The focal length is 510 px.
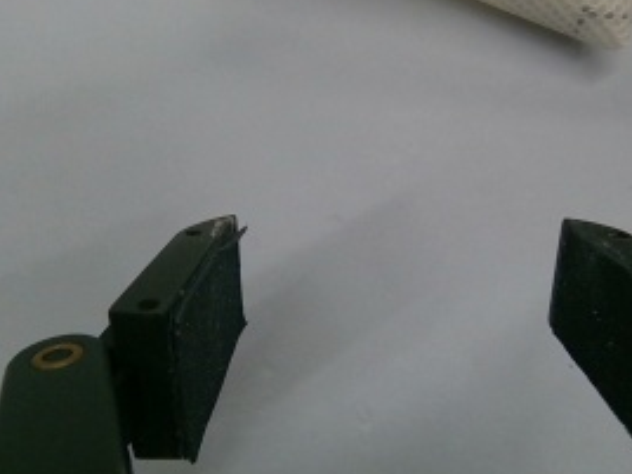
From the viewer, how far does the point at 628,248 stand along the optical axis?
8.5 cm

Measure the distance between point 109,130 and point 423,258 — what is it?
0.325 ft

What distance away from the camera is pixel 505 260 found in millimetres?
156

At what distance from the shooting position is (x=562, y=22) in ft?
0.61

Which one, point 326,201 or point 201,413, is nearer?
point 201,413

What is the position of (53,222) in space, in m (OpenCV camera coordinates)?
(-0.069, -0.004, 0.138)

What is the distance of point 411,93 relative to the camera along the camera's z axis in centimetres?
17.8

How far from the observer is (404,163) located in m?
0.17

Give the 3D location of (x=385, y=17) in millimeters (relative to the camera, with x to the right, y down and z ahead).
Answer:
(26, -82, 191)

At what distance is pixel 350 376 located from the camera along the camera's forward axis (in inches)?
5.25

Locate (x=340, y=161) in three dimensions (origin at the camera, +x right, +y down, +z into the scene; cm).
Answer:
(0.8, -2.4, 16.1)

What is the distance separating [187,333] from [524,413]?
0.10 m

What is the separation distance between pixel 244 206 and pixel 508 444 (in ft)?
0.32

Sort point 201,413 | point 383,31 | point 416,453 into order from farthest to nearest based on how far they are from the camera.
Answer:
point 383,31 → point 416,453 → point 201,413

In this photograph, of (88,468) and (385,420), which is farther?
(385,420)

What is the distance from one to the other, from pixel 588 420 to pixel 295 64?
0.14 meters

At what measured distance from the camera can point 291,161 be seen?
0.517 feet

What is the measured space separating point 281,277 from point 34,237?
0.06 m

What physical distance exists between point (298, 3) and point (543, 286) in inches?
5.10

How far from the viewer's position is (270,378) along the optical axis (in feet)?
0.43

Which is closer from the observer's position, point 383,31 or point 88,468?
point 88,468

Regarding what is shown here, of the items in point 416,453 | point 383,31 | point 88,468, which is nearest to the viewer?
point 88,468

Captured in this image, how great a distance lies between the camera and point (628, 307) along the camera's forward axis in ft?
0.26
